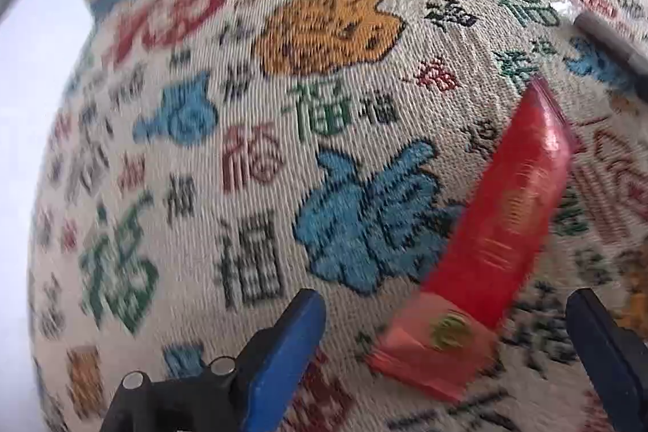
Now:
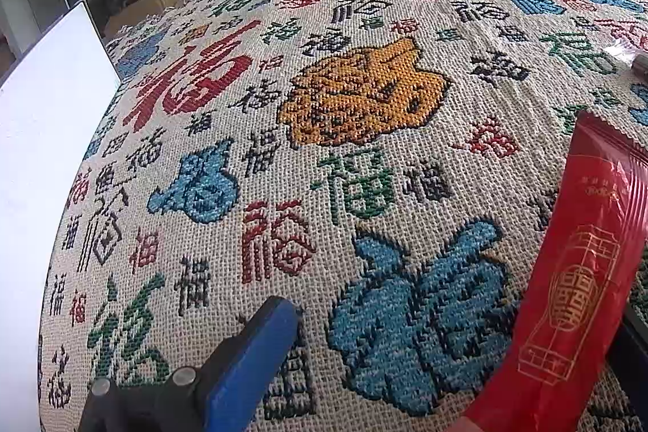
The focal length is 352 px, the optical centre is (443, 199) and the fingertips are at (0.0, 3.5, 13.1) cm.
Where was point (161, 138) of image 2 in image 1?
[142, 71]
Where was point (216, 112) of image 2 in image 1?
[194, 46]
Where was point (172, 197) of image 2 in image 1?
[155, 124]
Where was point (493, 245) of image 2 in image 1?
[430, 161]
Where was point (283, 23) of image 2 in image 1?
out of view
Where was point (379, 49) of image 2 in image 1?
out of view
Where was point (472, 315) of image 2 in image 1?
[409, 215]
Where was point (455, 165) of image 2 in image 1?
[403, 95]
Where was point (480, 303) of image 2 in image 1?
[416, 206]
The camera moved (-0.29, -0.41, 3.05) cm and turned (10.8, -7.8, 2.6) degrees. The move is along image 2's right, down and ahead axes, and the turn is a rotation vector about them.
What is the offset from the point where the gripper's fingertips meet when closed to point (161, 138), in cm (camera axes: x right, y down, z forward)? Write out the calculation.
Same point in image 1: (142, 71)
Lens distortion: too large to triangulate
Depth ≈ 16.3 cm
Right of the camera ≈ -17.4 cm
Down from the camera ≈ -3.7 cm
Offset = (right, down, depth) - fingertips = (-17.4, -3.7, 16.3) - (0.0, 3.5, 13.1) = (-17.4, -7.2, 3.2) cm
Between the fingers? no
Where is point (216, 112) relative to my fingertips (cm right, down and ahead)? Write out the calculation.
Same point in image 1: (194, 46)
Lens distortion: too large to triangulate
Depth ≈ 17.5 cm
Right of the camera ≈ -13.7 cm
Down from the camera ≈ -5.2 cm
Offset = (right, down, depth) - fingertips = (-13.7, -5.2, 17.5) - (0.0, 3.5, 13.1) = (-13.7, -8.7, 4.4) cm
Between the fingers? no
